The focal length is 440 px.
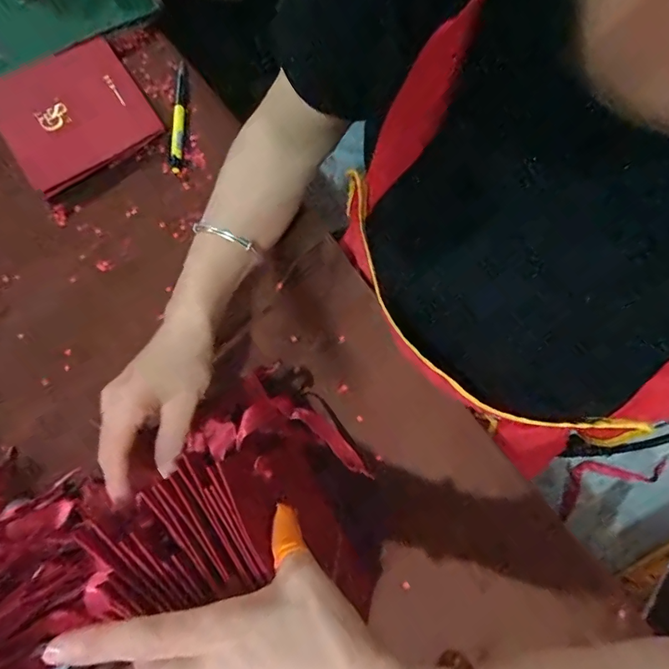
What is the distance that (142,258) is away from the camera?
0.438 metres

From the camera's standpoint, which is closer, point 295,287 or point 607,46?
point 607,46

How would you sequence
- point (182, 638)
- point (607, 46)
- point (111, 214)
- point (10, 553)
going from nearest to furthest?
point (607, 46)
point (182, 638)
point (10, 553)
point (111, 214)

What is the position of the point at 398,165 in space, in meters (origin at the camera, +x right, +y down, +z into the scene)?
(0.033, -0.086, 0.226)

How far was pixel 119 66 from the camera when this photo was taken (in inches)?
19.21

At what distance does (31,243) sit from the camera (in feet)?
1.418

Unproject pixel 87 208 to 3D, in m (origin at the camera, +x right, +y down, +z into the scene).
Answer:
(-0.247, -0.126, 0.445)

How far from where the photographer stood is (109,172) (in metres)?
0.452

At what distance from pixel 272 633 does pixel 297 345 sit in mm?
240

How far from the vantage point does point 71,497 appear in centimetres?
36.5

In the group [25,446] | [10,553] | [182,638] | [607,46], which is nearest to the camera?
[607,46]

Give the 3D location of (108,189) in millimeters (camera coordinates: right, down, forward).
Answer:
(-229, -147, 449)

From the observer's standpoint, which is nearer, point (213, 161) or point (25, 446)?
point (25, 446)

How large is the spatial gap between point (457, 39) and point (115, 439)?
287 millimetres

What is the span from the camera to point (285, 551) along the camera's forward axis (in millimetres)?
243

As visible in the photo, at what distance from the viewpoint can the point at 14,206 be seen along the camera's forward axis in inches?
17.30

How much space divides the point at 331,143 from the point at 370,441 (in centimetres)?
24.9

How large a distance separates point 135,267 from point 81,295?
57 millimetres

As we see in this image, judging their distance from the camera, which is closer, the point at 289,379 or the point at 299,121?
the point at 299,121

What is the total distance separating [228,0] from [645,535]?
1.091m

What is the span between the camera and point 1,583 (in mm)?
309

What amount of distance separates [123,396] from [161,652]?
152mm

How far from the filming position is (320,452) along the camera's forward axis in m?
0.382
